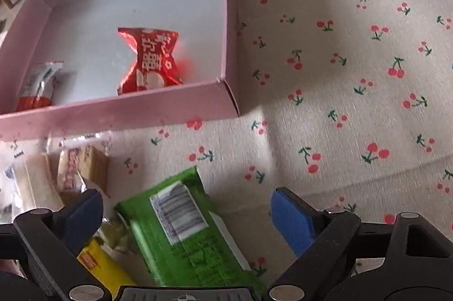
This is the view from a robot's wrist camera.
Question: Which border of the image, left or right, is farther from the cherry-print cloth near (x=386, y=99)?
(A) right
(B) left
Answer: B

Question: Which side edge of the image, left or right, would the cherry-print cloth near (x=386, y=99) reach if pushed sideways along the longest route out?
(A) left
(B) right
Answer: A

